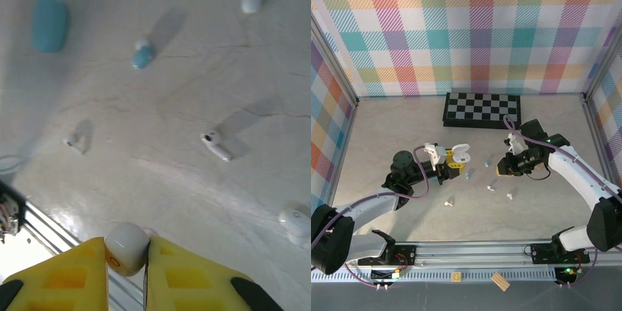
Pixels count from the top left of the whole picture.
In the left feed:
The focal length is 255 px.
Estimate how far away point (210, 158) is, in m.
0.222
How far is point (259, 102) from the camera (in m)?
0.190
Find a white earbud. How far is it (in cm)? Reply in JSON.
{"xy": [127, 249], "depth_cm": 7.8}
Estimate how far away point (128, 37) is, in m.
0.249
